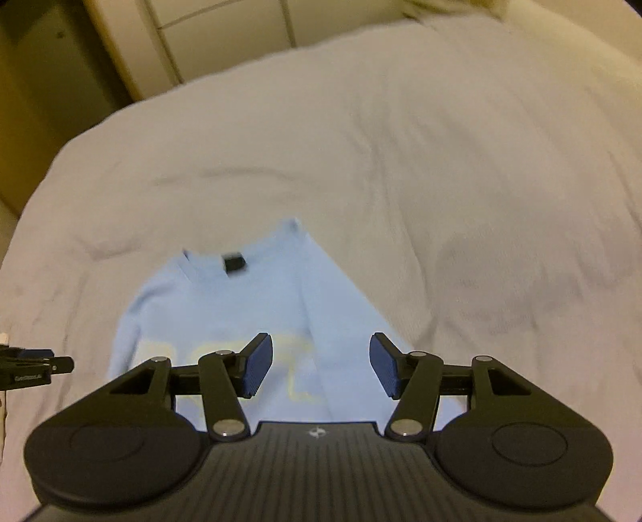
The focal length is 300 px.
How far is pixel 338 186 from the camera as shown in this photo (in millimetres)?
398

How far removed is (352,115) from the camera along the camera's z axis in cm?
48.1

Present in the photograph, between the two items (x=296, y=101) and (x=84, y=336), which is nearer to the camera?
(x=84, y=336)

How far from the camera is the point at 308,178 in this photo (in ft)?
1.361

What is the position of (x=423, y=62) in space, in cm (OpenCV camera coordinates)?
(24.2, -48.2, 53.7)

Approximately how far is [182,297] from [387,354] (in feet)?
0.958

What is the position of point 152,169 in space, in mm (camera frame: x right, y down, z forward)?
(-332, -202, 504)

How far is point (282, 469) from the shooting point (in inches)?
1.75

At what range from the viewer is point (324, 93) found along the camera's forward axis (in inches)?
21.14

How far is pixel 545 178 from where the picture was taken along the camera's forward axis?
0.333m

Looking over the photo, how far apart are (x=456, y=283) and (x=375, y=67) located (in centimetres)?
56.5

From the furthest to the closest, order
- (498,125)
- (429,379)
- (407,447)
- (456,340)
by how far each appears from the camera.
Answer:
(498,125) → (456,340) → (429,379) → (407,447)

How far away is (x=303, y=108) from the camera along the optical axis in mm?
515

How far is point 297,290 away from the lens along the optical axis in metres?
0.313

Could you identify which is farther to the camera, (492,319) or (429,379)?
(492,319)

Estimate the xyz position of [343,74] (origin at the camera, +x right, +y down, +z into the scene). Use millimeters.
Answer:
(57, -453, 578)

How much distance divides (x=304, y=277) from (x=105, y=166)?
62.9 cm

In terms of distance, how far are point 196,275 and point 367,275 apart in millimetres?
201

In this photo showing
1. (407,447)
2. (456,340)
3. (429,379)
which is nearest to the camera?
(407,447)

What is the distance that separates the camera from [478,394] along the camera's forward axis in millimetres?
65

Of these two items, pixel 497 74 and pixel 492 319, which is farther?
pixel 497 74

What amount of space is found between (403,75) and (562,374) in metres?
0.617

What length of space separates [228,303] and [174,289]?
0.080m
